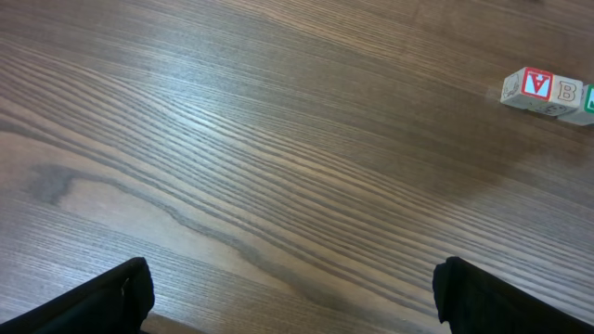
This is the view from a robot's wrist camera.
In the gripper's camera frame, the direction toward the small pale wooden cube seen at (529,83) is up.
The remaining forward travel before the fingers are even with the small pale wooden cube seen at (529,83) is twenty-four centimetres.
